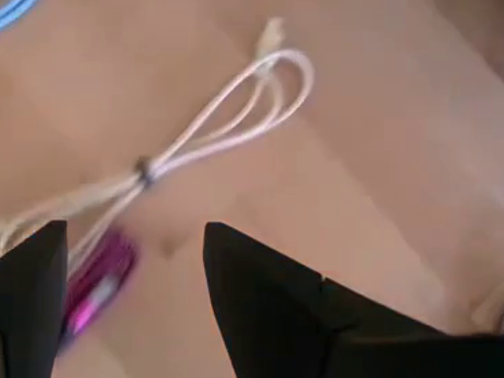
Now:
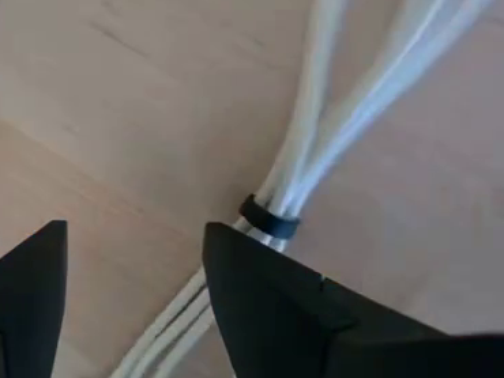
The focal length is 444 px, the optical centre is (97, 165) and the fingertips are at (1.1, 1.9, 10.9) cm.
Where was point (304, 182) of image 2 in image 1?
[169, 163]
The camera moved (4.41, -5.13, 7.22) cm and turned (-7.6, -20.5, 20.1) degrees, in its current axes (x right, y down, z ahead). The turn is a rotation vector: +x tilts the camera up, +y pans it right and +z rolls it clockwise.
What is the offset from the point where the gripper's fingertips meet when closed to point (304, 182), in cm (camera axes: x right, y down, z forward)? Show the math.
Match in image 1: (169, 163)
Lens distortion: small
With the camera's turn undone = (169, 163) rotated by (7.6, 20.5, -20.1) degrees = (332, 41)
Shift in y = 41 - 182 = -141 px
Pixels from centre = 41 - 165 = -124 px
Depth = (focal length × move down - pixels from centre × move ahead) / shift = (444 × (-5.13) - (-124) × 7.22) / (-141) = (-2277.72 - (-895.28)) / (-141) = -1382.44 / (-141) = 9.8 cm
Right of the camera = (x - centre x) × depth / focal length = (304 - 97) × 9.8 / 444 = 4.6 cm
Down from the camera = (y - centre y) × depth / focal length = (182 - 165) × 9.8 / 444 = 0.4 cm
Offset = (right, down, depth) - fingertips = (4.6, 0.4, 9.8) - (1.1, 1.9, 10.9) = (3.5, -1.5, -1.1) cm
Would closing now pinch that exact spot? maybe
